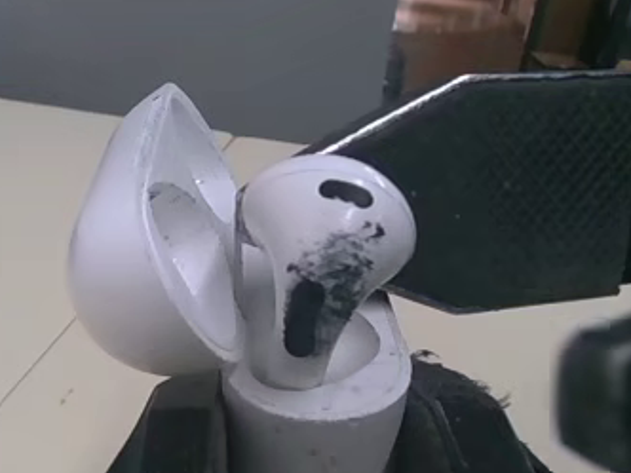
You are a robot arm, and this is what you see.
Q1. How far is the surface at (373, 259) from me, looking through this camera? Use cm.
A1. Estimated at 7.4 cm.

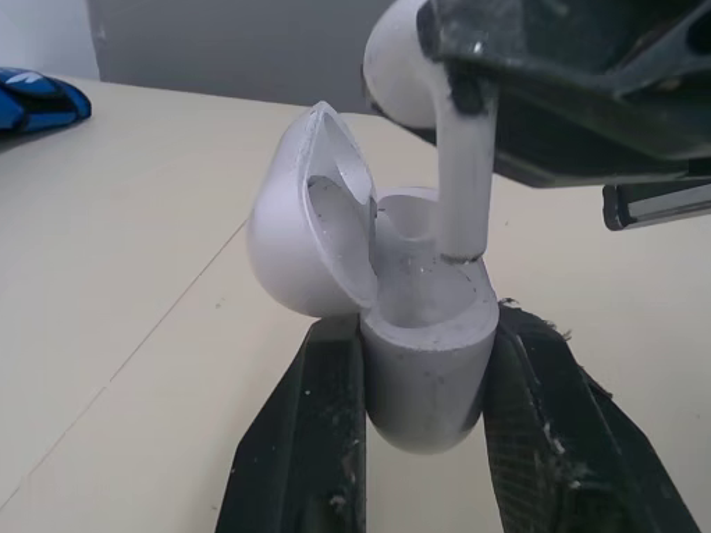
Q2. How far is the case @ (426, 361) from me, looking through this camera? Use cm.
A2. Estimated at 7.3 cm.

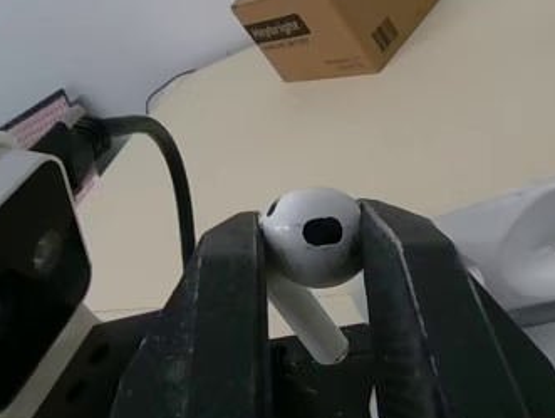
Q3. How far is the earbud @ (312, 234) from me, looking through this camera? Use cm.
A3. Estimated at 9.6 cm.

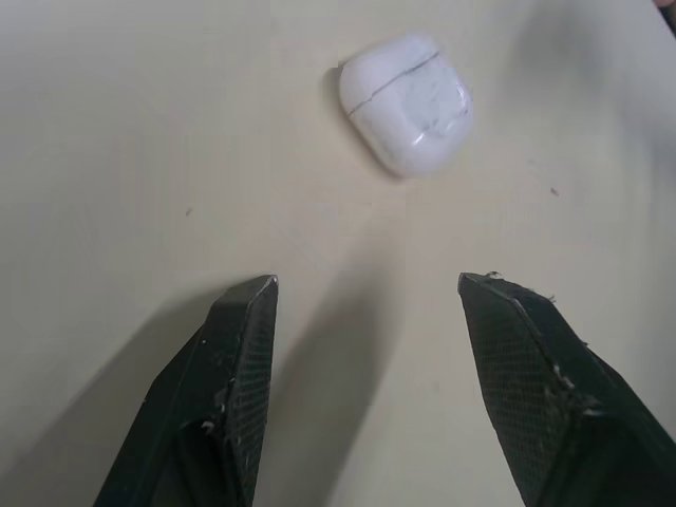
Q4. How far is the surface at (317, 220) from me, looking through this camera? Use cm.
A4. Estimated at 11.9 cm.

